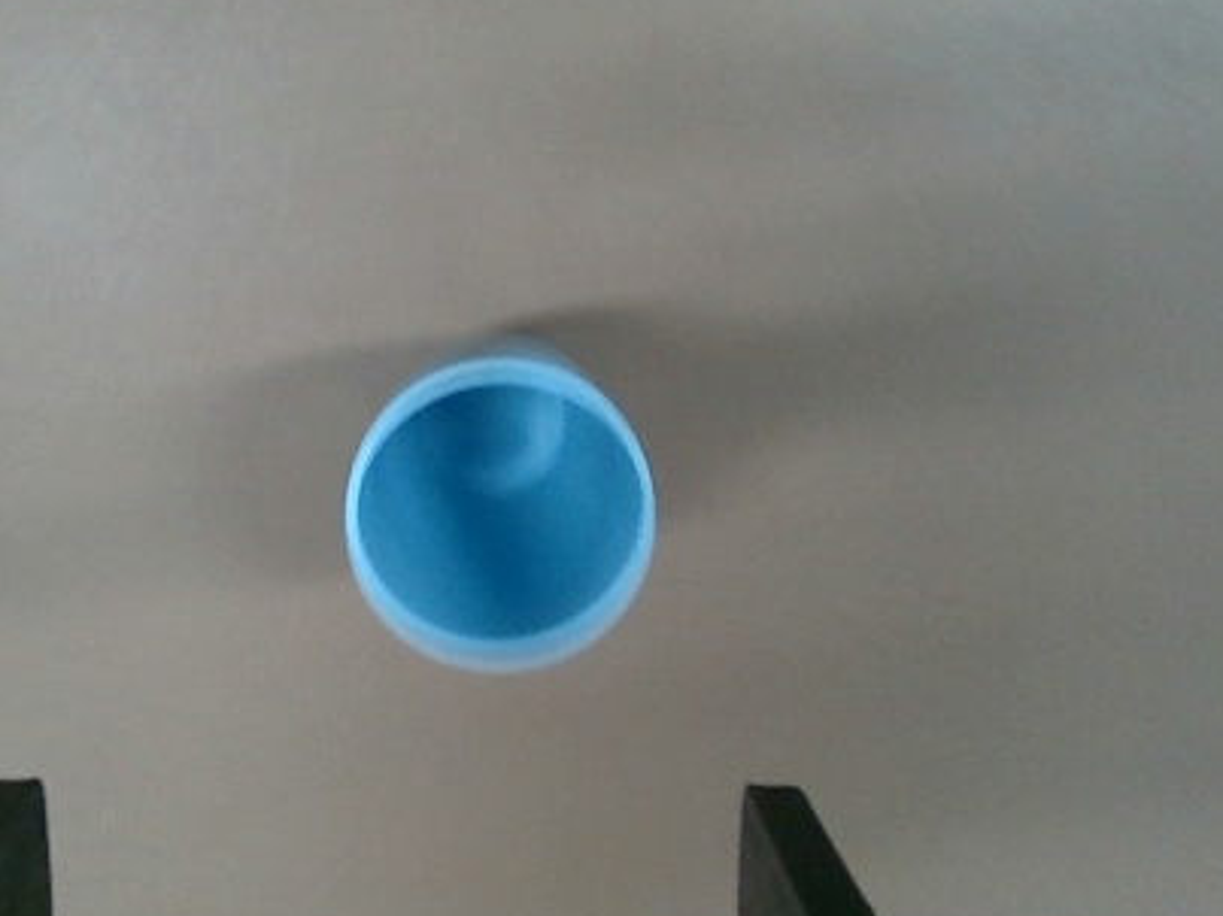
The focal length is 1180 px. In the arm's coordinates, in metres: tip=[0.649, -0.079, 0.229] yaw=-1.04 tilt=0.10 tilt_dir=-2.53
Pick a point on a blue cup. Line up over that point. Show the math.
Blue cup: at (502, 486)
Going straight down, the gripper lands at: (429, 476)
Gap right in the picture ≈ 0.024 m
Gap up in the picture ≈ -0.007 m
Picture right, in the arm's axes = (cos(yaw), sin(yaw)) = (cos(-1.04), sin(-1.04)) = (0.506, -0.862)
Picture up, in the arm's axes = (-sin(yaw), cos(yaw)) = (0.862, 0.506)
Move = gap right × picture right + gap up × picture up = 0.024 × (0.506, -0.862) + (-0.007) × (0.862, 0.506) = (0.006, -0.024) m
New position = tip + move = (0.649, -0.079) + (0.006, -0.024) = (0.655, -0.103) m
Length of the move = √(0.006² + (-0.024)²) = 0.025 m
Lined up before moving (within 0.02 m)? 0.025 ≥ 0.02, so no
